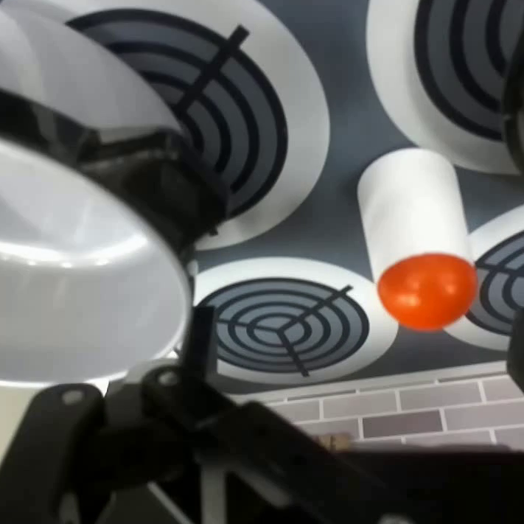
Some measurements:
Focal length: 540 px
Query: If objects are stored in an array ordered by image column, with index 0 at the left, which gets index 0: the orange-red cap located at (427, 288) or the stover located at (346, 133)?
Result: the stover
Query: Splitting the image down the middle, would the left piece hold more or less of the stover located at (346, 133) than the right piece?
Result: less
Query: Suppose a person claims the orange-red cap located at (427, 288) is farther from the lens than the brick-pattern backsplash located at (420, 413). Is that person wrong or right?
Result: wrong
Query: If the stover located at (346, 133) and the brick-pattern backsplash located at (420, 413) swapped places, would the stover located at (346, 133) end up closer to the camera than it is now?
Result: no
Query: Panning which way, right or left, would be a mistake if you want the orange-red cap located at (427, 288) centred in the shot?
Result: left
Query: If the brick-pattern backsplash located at (420, 413) were slid sideways to the nearer side edge of the photo, which edge would it reach, right or left?
Result: right
